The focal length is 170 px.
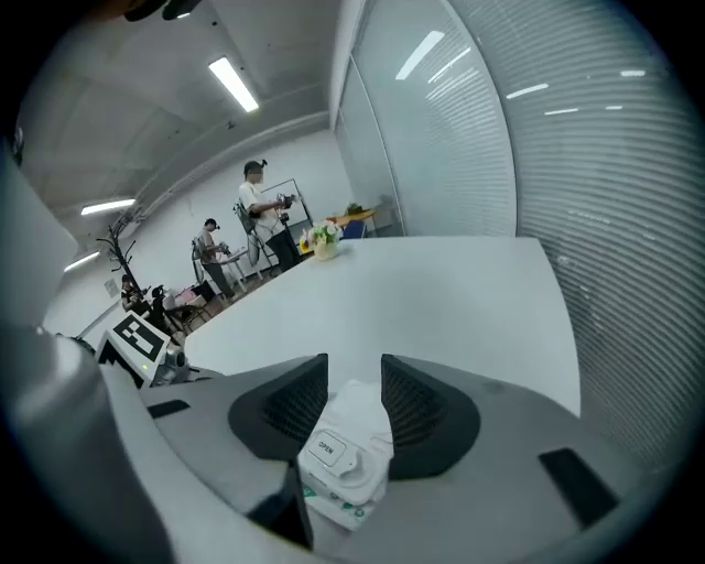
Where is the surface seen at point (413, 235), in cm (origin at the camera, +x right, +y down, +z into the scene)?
(57.7, -40.8, 152.7)

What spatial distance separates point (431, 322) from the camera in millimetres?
297

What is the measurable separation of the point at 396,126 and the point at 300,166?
134.25 inches

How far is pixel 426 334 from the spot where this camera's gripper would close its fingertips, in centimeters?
22.4

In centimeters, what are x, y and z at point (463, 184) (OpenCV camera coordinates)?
(55.4, -47.1, 69.0)

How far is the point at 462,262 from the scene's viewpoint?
442 millimetres

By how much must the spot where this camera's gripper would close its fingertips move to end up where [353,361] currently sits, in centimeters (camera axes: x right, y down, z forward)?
(0.6, 9.3, 16.4)

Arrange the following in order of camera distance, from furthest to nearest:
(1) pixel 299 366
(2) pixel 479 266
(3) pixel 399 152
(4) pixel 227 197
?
(4) pixel 227 197, (3) pixel 399 152, (2) pixel 479 266, (1) pixel 299 366

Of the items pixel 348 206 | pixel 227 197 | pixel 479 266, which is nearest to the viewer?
pixel 479 266

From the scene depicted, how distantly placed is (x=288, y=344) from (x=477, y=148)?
98.9cm

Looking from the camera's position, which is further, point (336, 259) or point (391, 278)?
point (336, 259)

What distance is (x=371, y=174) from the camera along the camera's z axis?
201.7cm

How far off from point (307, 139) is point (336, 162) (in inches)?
36.70

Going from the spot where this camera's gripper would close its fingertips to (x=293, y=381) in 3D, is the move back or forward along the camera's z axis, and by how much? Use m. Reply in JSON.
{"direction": "back", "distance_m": 0.031}

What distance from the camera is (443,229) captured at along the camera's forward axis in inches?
40.30

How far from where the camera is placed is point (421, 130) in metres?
0.78

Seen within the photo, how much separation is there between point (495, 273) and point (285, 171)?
15.079 ft

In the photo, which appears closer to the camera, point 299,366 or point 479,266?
point 299,366

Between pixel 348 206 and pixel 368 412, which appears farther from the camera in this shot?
pixel 348 206

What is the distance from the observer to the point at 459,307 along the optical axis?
0.30m

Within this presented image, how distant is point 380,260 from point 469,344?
0.44 metres

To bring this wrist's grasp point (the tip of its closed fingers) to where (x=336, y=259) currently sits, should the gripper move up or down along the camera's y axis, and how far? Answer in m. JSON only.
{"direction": "up", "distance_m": 0.139}

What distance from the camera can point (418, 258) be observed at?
0.55m

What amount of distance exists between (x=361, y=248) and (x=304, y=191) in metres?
3.80

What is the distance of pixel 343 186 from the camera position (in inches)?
152.64

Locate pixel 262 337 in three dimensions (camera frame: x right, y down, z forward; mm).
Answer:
(-244, 161, 401)

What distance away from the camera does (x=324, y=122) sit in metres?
3.20
